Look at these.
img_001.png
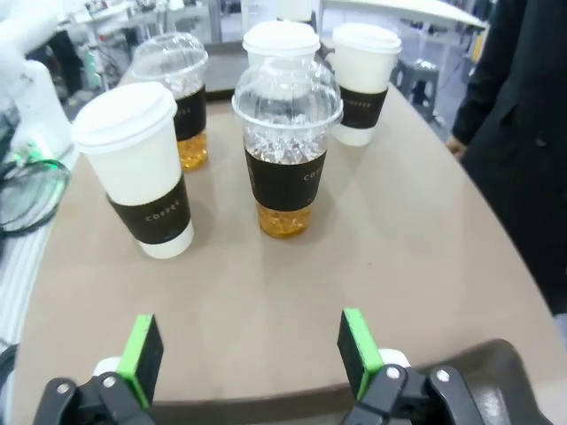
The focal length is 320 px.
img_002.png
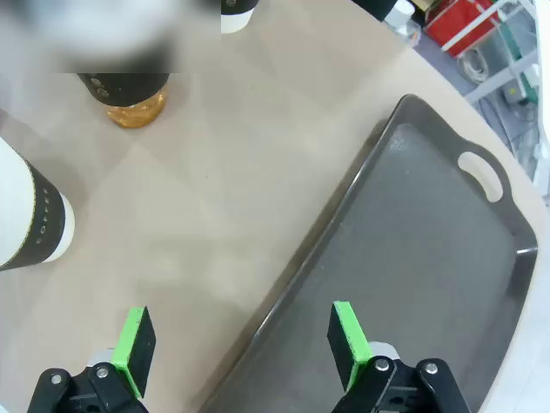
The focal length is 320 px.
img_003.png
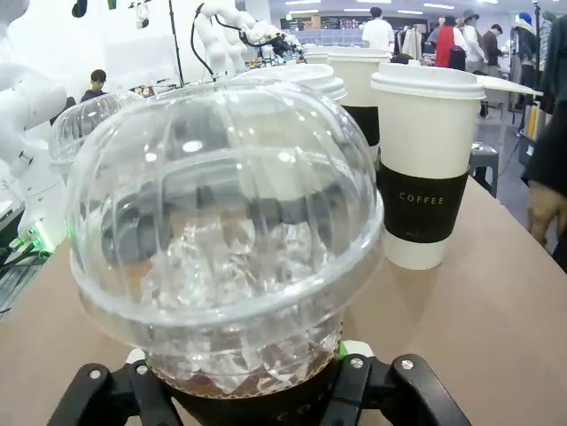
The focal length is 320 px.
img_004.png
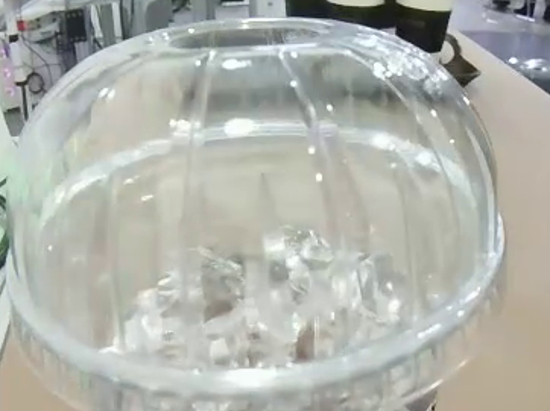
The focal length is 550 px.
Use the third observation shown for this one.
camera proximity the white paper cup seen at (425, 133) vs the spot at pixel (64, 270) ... the white paper cup seen at (425, 133)
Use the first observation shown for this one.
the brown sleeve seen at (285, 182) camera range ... 273 millimetres
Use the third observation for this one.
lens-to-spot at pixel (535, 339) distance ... 178 millimetres
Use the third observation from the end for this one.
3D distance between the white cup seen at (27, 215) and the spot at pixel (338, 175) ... 246 millimetres
